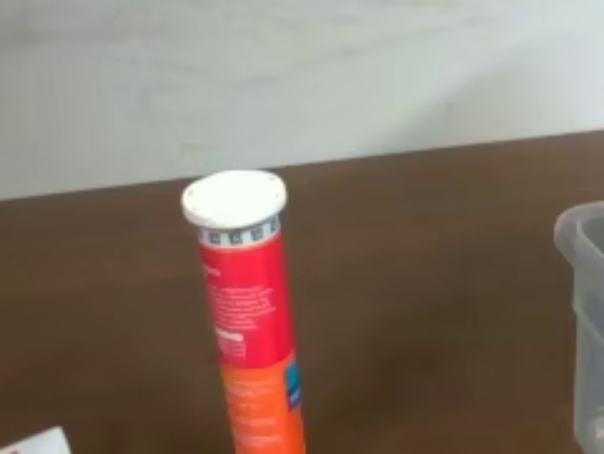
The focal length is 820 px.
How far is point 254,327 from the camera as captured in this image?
0.914 feet

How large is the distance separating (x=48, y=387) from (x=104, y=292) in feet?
0.304

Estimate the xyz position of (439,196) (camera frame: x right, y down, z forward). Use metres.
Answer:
(0.094, -0.020, 0.566)

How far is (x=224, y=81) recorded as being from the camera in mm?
613

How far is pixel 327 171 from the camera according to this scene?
2.039ft

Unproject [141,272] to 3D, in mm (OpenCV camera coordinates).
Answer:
(-101, 29, 511)

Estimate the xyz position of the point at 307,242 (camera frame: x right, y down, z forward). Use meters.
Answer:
(0.003, 0.010, 0.524)

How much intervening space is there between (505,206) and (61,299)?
0.290 m

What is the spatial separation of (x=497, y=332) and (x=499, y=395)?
50mm

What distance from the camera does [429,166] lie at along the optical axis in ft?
2.010

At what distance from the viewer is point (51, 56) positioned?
59.6cm

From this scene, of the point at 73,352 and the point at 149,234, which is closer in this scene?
the point at 73,352

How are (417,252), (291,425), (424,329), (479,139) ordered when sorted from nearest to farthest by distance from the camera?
(291,425) < (424,329) < (417,252) < (479,139)

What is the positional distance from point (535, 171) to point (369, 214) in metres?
0.130

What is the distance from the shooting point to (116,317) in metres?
0.464

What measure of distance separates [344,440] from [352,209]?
230mm

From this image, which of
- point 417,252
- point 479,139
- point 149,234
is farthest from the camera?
point 479,139

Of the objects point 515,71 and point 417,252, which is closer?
point 417,252

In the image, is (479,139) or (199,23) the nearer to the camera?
(199,23)

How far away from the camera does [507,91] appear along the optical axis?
630mm

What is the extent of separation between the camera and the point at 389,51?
24.02 inches

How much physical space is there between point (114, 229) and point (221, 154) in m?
0.114

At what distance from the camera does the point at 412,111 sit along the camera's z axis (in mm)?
633
